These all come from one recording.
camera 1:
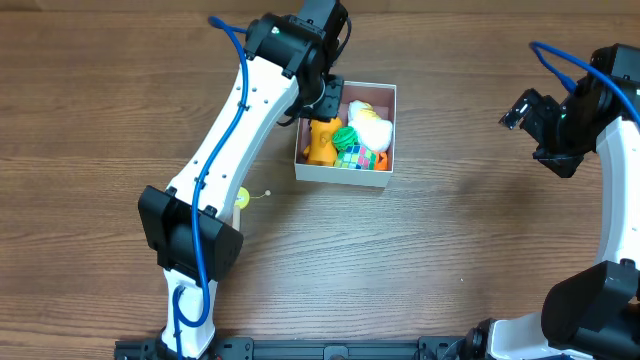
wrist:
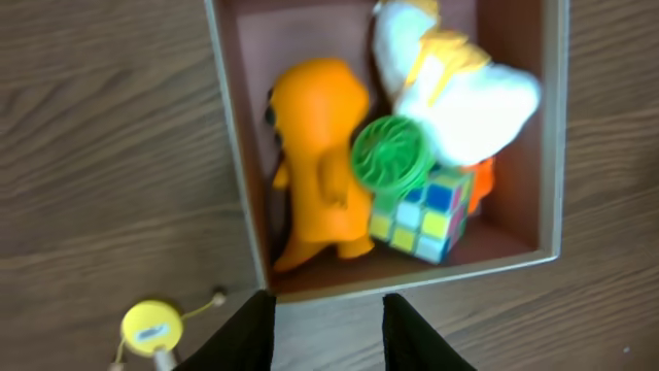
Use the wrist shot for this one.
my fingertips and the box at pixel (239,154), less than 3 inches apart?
no
